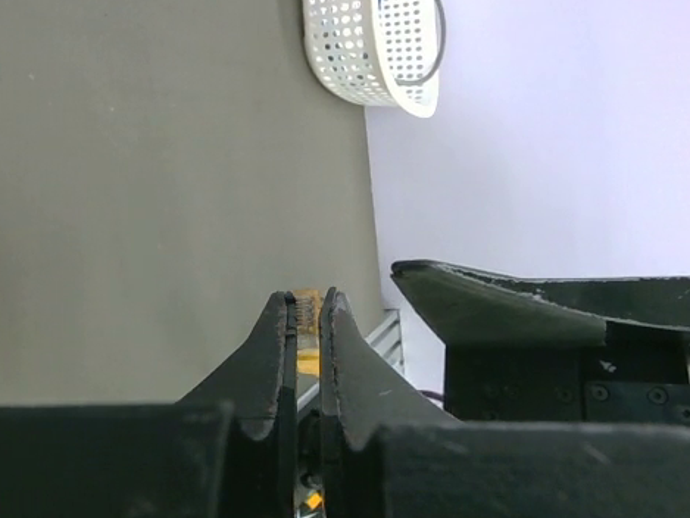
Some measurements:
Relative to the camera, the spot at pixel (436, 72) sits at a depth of 73.0 cm.
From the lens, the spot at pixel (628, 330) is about 19.8 cm away.
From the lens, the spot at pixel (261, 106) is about 48.3 cm away.
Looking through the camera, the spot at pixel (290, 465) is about 6.6 cm away.
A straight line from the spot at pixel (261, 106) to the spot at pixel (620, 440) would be 47.9 cm long.
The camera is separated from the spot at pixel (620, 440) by 3.4 cm.
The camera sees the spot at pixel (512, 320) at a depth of 19.8 cm.
